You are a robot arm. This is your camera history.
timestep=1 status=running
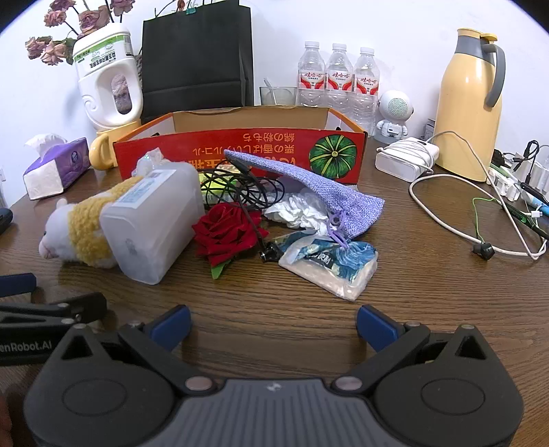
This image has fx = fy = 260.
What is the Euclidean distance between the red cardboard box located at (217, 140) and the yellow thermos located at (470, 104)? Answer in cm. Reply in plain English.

Best guess: 43.4 centimeters.

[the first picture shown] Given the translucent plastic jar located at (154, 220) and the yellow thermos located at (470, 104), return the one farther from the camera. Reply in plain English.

Looks like the yellow thermos.

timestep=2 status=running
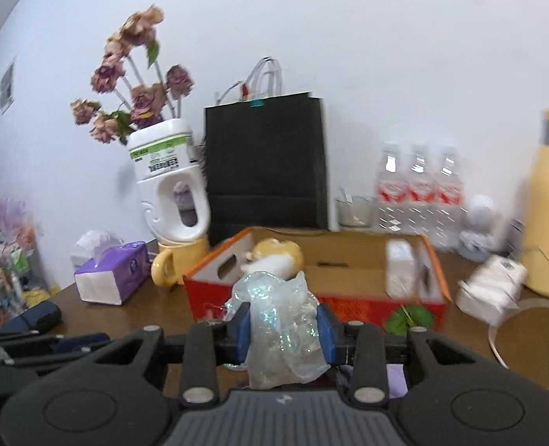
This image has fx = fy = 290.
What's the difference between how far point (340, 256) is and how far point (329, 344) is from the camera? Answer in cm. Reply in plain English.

Around 42.3 centimeters deeper.

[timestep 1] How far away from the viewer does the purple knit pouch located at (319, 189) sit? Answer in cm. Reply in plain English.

That's 18.9 centimeters.

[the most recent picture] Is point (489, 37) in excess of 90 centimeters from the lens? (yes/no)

no

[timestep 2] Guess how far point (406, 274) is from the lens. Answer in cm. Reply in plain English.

38.7 centimeters from the camera.

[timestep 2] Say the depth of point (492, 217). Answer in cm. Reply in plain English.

I'd estimate 46.2 centimeters.

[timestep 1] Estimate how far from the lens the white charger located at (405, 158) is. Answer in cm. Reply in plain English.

Approximately 32.6 centimeters.

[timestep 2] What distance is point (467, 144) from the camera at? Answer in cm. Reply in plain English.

Somewhere near 50.3 centimeters.

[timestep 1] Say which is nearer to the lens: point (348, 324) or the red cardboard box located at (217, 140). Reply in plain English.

Pretty sure it's point (348, 324).

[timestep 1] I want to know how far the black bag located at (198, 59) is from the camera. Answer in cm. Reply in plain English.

It's 41.6 centimeters away.

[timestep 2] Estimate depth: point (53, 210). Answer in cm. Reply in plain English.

Approximately 115.6 centimeters.

